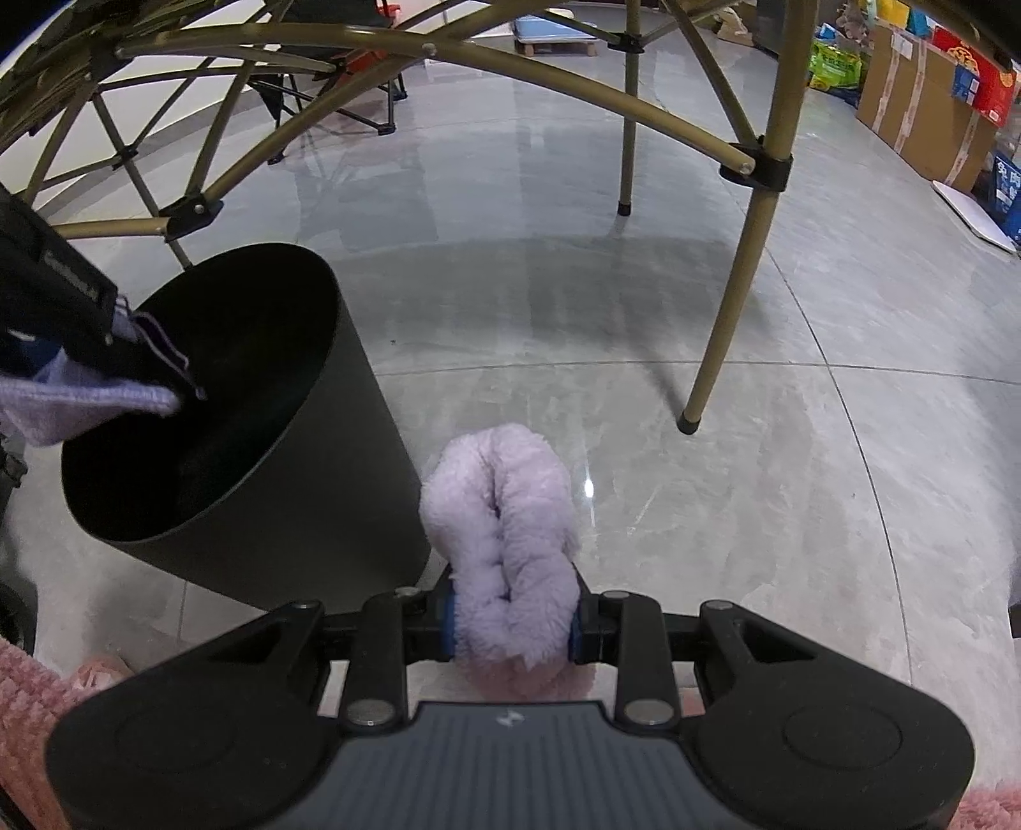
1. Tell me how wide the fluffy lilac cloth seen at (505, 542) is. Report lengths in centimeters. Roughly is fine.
4 cm
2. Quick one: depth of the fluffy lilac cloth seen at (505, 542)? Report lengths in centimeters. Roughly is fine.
12 cm
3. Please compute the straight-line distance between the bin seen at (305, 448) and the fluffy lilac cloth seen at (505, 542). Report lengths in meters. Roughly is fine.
0.13 m
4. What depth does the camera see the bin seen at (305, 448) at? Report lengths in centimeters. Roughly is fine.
20 cm
